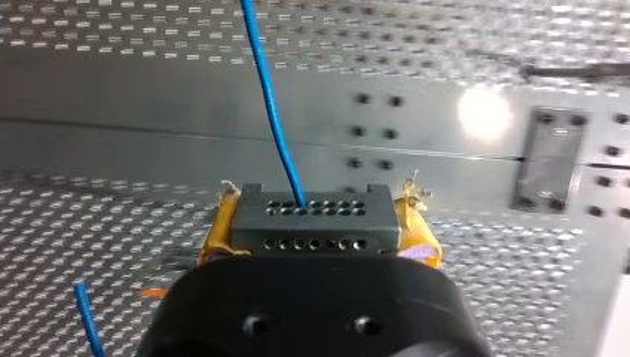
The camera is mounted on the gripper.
If you stretched a string from the surface at (122, 342) straight to the surface at (360, 67), how long would it be?
(1) 10.0 inches
(2) 14.9 inches
Answer:
(2) 14.9 inches
Range to the surface at (177, 244)?
(1) 36.9 inches
(2) 53.2 inches
(3) 17.8 inches
(4) 25.6 inches
Answer:
(3) 17.8 inches
How far back from the lens is the surface at (55, 171)?
(1) 69.7 inches
(2) 140.7 inches
(3) 17.1 inches
(4) 34.5 inches
Answer:
(3) 17.1 inches
the camera and the surface at (242, 148) less than 7 inches apart?
(1) No
(2) Yes
Answer:
(1) No
